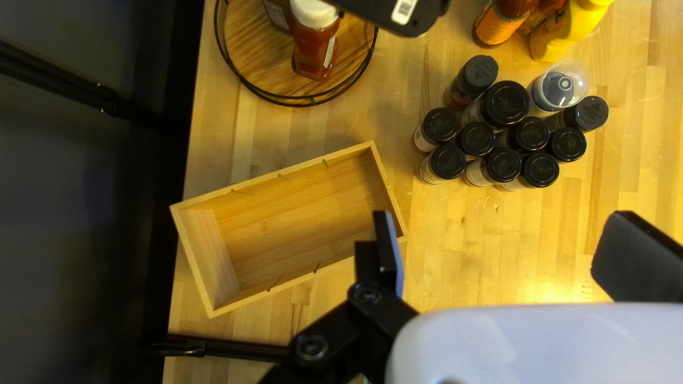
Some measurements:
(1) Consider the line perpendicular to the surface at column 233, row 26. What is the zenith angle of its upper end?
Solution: 0°
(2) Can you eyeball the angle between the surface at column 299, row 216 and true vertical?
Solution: 89°
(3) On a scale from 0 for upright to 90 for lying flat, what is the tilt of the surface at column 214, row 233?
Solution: 3°
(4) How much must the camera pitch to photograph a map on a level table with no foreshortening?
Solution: 3°
